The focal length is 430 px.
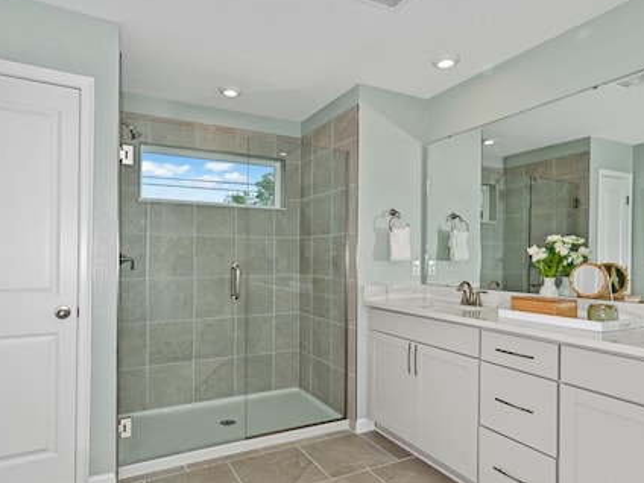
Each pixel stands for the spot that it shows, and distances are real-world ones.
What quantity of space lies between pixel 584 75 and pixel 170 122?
2810 millimetres

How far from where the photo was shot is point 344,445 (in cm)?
272

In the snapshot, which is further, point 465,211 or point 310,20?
point 465,211

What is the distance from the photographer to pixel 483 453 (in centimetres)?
202

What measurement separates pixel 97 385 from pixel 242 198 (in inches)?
58.6

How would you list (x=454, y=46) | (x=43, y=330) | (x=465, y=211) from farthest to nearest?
(x=465, y=211)
(x=454, y=46)
(x=43, y=330)

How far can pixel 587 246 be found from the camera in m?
2.21

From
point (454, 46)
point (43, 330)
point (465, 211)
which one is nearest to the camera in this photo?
point (43, 330)

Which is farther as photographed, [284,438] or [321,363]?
[321,363]

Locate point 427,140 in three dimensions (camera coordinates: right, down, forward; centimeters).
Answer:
(80, -76, 330)

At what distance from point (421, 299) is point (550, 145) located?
134 cm

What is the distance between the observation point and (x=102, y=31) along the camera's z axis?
2.29m

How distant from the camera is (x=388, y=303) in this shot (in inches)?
117

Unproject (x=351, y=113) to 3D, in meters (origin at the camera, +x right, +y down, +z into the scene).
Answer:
(0.22, -0.92, 3.16)

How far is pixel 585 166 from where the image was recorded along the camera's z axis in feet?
7.37

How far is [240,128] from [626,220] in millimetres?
2845

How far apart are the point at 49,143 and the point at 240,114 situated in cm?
183

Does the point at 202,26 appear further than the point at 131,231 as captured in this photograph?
No

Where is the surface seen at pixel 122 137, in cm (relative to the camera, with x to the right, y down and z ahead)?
(-117, -60, 255)

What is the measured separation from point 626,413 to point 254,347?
88.8 inches

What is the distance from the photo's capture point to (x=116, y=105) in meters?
2.29

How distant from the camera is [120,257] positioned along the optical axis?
7.89 feet

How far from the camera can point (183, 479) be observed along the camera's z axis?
2288 millimetres
